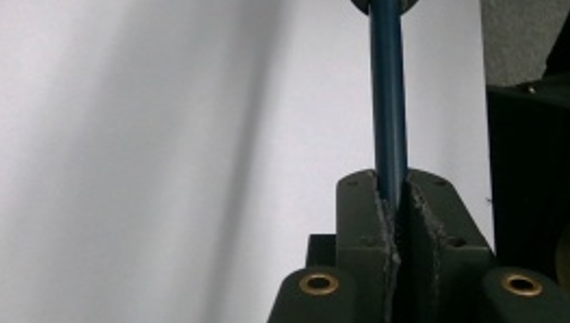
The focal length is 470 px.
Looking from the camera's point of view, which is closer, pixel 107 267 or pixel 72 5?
pixel 107 267

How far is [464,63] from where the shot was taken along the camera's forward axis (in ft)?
0.865

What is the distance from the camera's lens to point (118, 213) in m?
0.225

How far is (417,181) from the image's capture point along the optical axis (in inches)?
4.13

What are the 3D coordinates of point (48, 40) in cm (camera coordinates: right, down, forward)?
(-12.1, -6.3, 26.4)

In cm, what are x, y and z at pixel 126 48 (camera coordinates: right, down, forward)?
(-8.2, -5.9, 26.3)

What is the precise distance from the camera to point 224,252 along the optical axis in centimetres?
21.7

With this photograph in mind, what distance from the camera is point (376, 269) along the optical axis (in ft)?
0.258

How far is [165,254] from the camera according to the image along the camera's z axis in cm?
21.7

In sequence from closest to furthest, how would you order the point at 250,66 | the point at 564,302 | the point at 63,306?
1. the point at 564,302
2. the point at 63,306
3. the point at 250,66

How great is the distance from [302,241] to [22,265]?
11.9 cm

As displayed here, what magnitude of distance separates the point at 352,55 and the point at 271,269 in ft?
0.419

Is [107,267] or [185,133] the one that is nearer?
[107,267]

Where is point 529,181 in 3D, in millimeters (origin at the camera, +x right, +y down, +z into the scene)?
(195, 15, 352)

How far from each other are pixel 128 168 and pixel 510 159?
0.953 feet

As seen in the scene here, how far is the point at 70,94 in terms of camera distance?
25.1 cm

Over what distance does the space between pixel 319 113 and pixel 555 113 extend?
240mm

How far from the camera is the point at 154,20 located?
272 mm

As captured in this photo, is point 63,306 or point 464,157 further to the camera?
point 464,157

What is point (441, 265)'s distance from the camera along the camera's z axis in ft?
0.244

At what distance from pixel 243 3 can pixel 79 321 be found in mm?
184

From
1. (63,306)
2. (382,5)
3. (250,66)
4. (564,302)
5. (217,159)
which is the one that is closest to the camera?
(564,302)

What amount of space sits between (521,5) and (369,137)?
3.727 feet
